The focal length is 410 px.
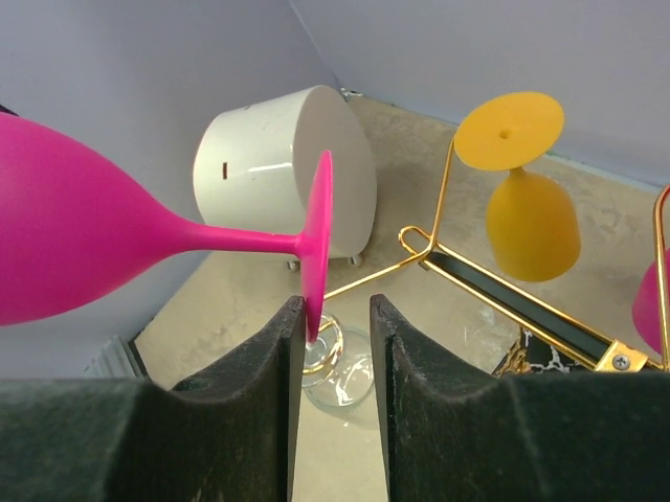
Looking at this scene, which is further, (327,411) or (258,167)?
(258,167)

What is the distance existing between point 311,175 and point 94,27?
16.90 inches

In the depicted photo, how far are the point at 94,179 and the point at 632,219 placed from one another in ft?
1.85

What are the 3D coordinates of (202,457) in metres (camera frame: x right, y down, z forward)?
(-0.016, 0.024, 0.048)

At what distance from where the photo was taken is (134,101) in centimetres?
69.1

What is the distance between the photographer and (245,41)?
29.93 inches

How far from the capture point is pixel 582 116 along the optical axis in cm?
51.6

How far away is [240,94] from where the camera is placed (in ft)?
2.62

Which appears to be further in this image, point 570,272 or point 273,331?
point 570,272

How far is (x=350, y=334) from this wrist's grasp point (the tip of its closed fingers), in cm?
14.6

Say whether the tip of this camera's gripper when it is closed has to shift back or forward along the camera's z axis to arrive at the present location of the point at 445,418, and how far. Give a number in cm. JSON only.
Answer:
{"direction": "back", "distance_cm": 10.2}

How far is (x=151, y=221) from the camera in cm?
16.9

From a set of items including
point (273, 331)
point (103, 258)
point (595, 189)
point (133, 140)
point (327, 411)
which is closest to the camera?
point (273, 331)

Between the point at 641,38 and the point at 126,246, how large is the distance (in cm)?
48.6

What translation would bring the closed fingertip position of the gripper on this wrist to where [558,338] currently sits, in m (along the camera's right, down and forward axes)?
(0.117, 0.028, 0.069)

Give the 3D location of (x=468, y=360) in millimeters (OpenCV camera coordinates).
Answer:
(158, 129, 511)

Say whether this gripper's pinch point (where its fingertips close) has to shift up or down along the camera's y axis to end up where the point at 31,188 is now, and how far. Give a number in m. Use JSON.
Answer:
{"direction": "up", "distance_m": 0.040}

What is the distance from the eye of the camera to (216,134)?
559 millimetres

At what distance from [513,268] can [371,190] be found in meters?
0.32

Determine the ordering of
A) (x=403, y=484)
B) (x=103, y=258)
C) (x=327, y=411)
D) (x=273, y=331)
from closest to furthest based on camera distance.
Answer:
(x=403, y=484), (x=273, y=331), (x=103, y=258), (x=327, y=411)

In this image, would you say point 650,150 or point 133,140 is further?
point 133,140

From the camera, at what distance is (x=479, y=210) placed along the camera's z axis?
60.5 centimetres

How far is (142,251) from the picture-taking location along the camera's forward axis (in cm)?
16.8

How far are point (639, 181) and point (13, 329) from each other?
3.367 ft

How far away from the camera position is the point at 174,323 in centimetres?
81.4

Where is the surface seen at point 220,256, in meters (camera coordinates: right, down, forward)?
(-0.249, 0.000, 0.842)

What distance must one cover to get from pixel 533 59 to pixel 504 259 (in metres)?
0.28
